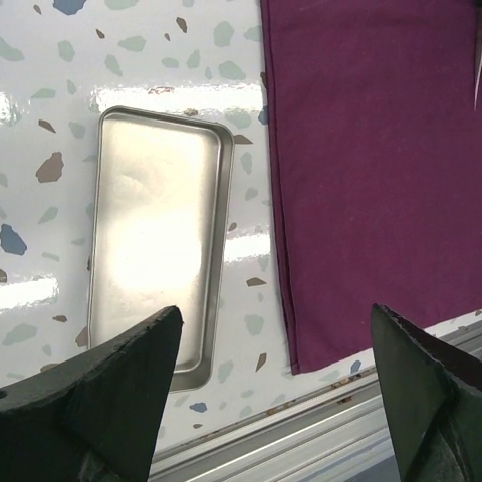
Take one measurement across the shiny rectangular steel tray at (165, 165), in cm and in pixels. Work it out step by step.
True size ≈ 9.2 cm
Edges: (93, 243), (220, 255)
Size in pixels = √((220 - 93)² + (255 - 243)²) = 128 px
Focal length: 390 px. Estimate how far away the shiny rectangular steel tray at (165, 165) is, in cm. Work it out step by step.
Distance = focal length · true size / size in pixels = 390 · 9.2 / 128 = 28.0 cm
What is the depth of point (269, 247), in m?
0.339
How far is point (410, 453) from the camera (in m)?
0.102
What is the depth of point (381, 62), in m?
0.351
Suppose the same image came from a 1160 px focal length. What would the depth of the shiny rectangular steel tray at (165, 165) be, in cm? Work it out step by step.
Distance = focal length · true size / size in pixels = 1160 · 9.2 / 128 = 83.4 cm
